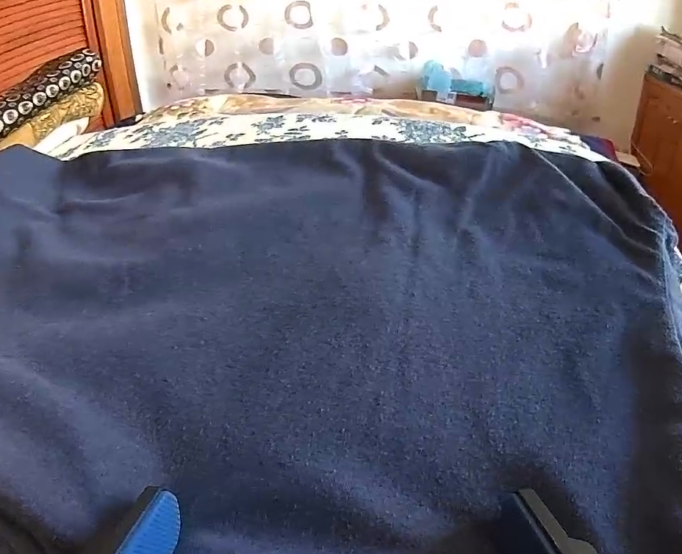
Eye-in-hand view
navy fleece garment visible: yes
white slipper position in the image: no white slipper in view
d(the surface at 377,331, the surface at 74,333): 9.7 centimeters
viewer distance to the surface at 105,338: 12.8 centimeters
